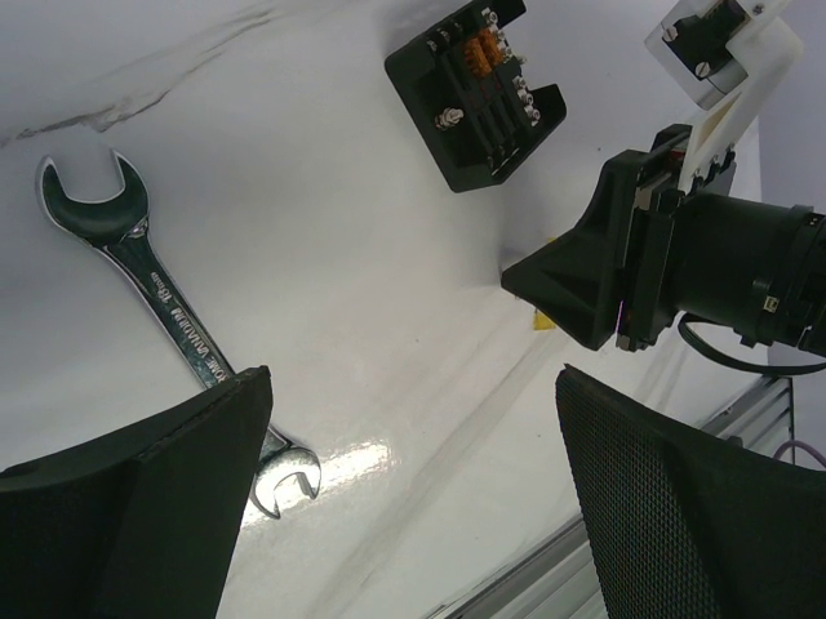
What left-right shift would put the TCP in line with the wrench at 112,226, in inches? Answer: Left by 4.1 inches.
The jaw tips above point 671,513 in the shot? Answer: Yes.
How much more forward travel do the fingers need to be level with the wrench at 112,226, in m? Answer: 0.060 metres.
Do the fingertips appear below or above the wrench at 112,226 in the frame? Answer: Below.
